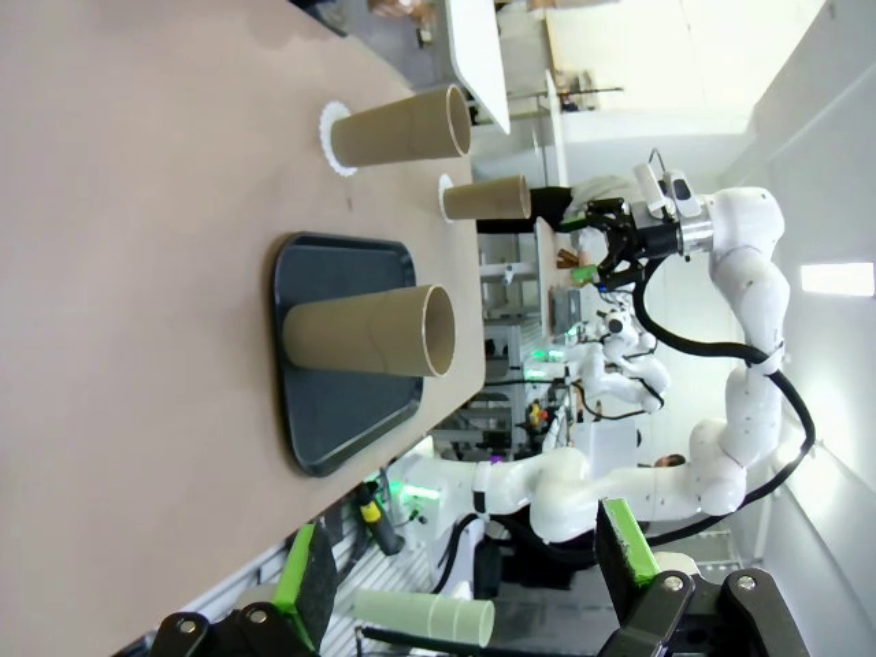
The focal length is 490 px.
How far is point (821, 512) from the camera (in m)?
2.551
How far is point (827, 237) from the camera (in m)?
2.559
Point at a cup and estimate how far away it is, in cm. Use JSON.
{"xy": [397, 331], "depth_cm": 42.2}
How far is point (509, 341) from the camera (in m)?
2.612
